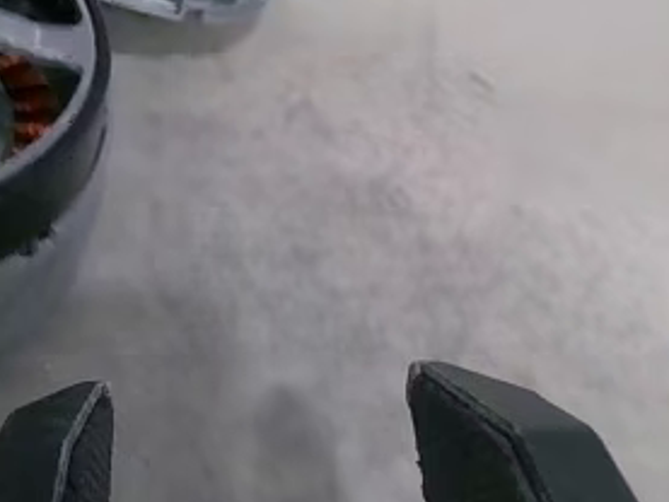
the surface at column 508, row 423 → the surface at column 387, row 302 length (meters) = 0.104
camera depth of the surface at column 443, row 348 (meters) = 0.183
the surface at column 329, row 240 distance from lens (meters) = 0.188
